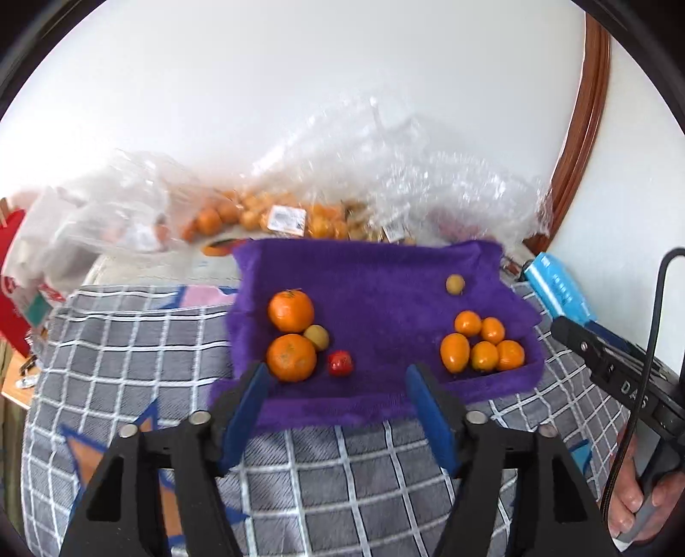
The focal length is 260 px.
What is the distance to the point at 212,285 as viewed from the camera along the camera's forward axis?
11.37 inches

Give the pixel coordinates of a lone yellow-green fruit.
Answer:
(455, 284)

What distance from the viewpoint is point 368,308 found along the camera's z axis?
299 mm

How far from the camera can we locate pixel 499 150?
0.412 meters

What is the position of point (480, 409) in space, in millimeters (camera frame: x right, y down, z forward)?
(149, 117, 229)

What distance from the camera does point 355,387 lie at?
228 millimetres

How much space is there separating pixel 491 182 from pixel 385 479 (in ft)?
1.094

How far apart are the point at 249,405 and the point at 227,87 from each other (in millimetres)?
441

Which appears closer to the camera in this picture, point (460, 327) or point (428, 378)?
point (428, 378)

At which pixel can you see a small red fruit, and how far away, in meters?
[341,363], 0.226 meters

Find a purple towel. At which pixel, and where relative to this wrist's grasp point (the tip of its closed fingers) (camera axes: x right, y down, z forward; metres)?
[377,300], offset (0.047, -0.031, 0.179)

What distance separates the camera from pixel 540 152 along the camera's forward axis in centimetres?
41.2

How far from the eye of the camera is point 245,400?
0.268 ft

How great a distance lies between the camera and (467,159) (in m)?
0.290

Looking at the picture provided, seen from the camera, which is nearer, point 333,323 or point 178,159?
point 333,323

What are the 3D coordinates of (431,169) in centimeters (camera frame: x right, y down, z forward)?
(13.3, -18.1, 32.5)

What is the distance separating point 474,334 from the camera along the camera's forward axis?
27.8 cm

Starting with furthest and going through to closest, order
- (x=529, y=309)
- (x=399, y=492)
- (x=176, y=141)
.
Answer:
1. (x=176, y=141)
2. (x=529, y=309)
3. (x=399, y=492)

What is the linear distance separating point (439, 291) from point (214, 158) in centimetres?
41.5

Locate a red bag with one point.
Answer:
(10, 314)

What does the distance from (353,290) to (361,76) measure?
0.342 metres
